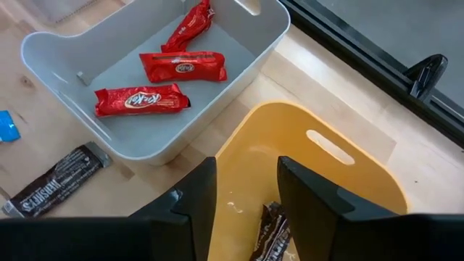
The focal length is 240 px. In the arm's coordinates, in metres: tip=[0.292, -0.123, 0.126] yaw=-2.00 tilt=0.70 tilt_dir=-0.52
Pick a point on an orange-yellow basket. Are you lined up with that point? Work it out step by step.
Orange-yellow basket: at (348, 180)
Where the gripper would land if lowered straight down: (231, 192)
Offset right in the picture ≈ 0.103 m
Offset up in the picture ≈ 0.009 m
Picture right, in the arm's axes = (cos(yaw), sin(yaw)) = (cos(-2.00), sin(-2.00)) = (-0.416, -0.909)
Picture up, in the arm's axes = (-sin(yaw), cos(yaw)) = (0.909, -0.416)
Move = offset right * picture right + offset up * picture up = 0.103 * (-0.416, -0.909) + 0.009 * (0.909, -0.416) = (-0.035, -0.097) m
Goal = tip + move = (0.292, -0.123) + (-0.035, -0.097) = (0.257, -0.220) m
Distance to move = sqrt((-0.035)^2 + (-0.097)^2) = 0.103 m
Lined up (within 0.02 m)? 0.103 >= 0.02, so no
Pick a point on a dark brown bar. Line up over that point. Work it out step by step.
Dark brown bar: at (270, 232)
Where the gripper would land if lowered straight down: (231, 192)
Offset right in the picture ≈ 0.032 m
Offset up in the picture ≈ -0.035 m
Picture right, in the arm's axes = (cos(yaw), sin(yaw)) = (cos(-2.00), sin(-2.00)) = (-0.416, -0.909)
Picture up, in the arm's axes = (-sin(yaw), cos(yaw)) = (0.909, -0.416)
Move = offset right * picture right + offset up * picture up = 0.032 * (-0.416, -0.909) + (-0.035) * (0.909, -0.416) = (-0.045, -0.015) m
Goal = tip + move = (0.292, -0.123) + (-0.045, -0.015) = (0.247, -0.138) m
Distance to move = sqrt((-0.045)^2 + (-0.015)^2) = 0.047 m
Lined up to begin with (within 0.02 m)? 0.047 >= 0.02, so no
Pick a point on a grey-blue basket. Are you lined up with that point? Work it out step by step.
Grey-blue basket: at (239, 54)
Where the gripper would land if lowered straight down: (231, 192)
Offset right in the picture ≈ 0.009 m
Offset up in the picture ≈ 0.163 m
Picture right, in the arm's axes = (cos(yaw), sin(yaw)) = (cos(-2.00), sin(-2.00)) = (-0.416, -0.909)
Picture up, in the arm's axes = (-sin(yaw), cos(yaw)) = (0.909, -0.416)
Move = offset right * picture right + offset up * picture up = 0.009 * (-0.416, -0.909) + 0.163 * (0.909, -0.416) = (0.144, -0.076) m
Goal = tip + move = (0.292, -0.123) + (0.144, -0.076) = (0.436, -0.199) m
Distance to move = sqrt(0.144^2 + (-0.076)^2) = 0.163 m
Lined up (within 0.02 m)? 0.163 >= 0.02, so no
